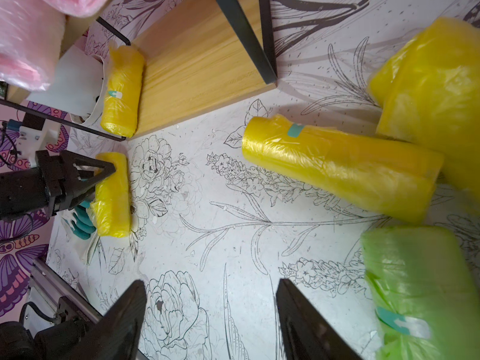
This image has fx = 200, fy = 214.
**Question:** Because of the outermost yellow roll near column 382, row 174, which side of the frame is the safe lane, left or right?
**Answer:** left

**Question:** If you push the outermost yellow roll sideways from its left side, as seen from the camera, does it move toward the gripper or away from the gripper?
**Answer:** away from the gripper

